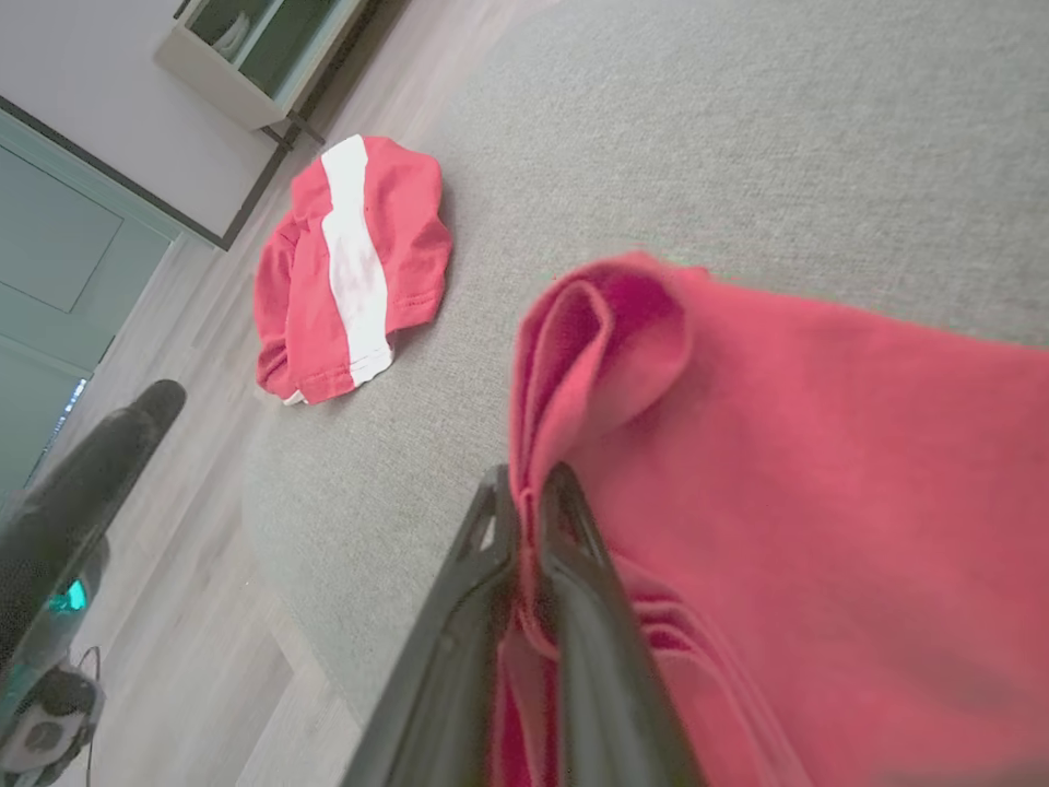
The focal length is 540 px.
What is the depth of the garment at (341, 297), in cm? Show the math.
Physical size ~ 18.4 cm
Edge pixels: (298, 401), (405, 150)
Size in pixels = sqrt((405 - 298)**2 + (401 - 150)**2) = 273 px
Depth = focal length * physical size / size in pixels = 540 * 18.4 / 273 = 36.4 cm
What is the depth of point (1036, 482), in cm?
10.9
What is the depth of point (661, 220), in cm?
22.1
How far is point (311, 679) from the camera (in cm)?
87.7
